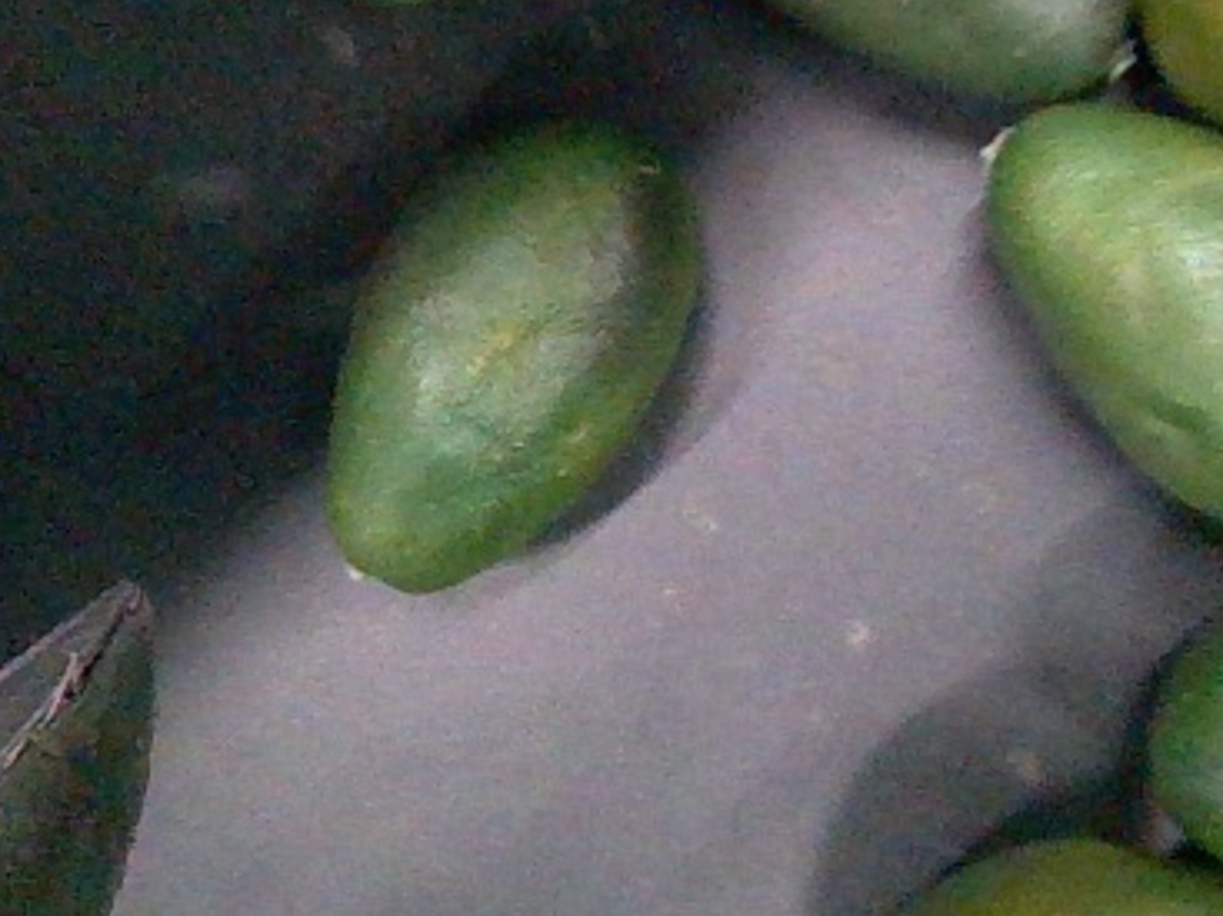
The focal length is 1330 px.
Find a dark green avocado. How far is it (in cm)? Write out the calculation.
Location: (511, 348)
Edge pixels: (374, 579), (627, 137)
Span in pixels = √((627 - 374)² + (579 - 137)²) = 509 px
Physical span ≈ 9.2 cm
Distance from the camera = focal length · physical span / span in pixels = 1330 · 9.2 / 509 = 24.0 cm
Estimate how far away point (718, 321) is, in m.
0.270
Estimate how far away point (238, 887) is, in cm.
28.4
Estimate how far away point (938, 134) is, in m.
0.262
